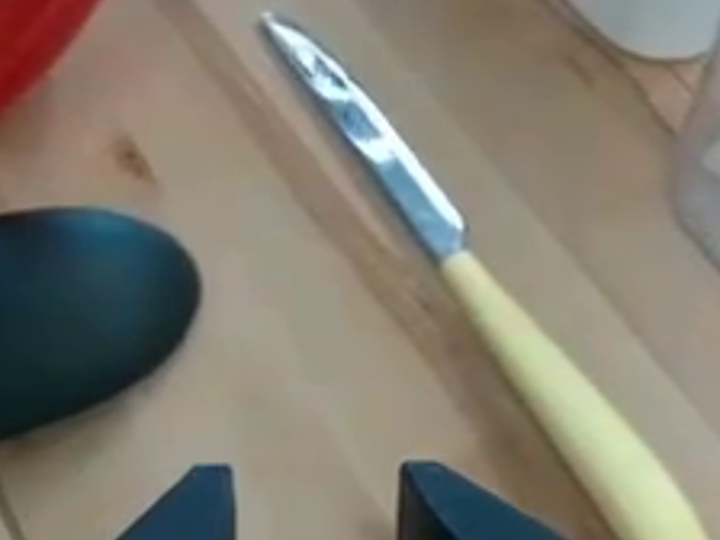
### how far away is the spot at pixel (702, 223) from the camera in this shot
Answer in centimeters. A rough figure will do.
Approximately 32 cm.

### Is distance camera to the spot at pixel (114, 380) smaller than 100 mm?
No.

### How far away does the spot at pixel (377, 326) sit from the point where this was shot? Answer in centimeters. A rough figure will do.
Approximately 30 cm.

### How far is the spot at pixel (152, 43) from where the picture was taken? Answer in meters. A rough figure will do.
Approximately 0.34 m.

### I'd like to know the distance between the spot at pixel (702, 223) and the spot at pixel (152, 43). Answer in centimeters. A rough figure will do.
Approximately 18 cm.

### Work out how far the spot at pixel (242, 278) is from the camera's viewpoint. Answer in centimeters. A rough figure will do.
Approximately 30 cm.

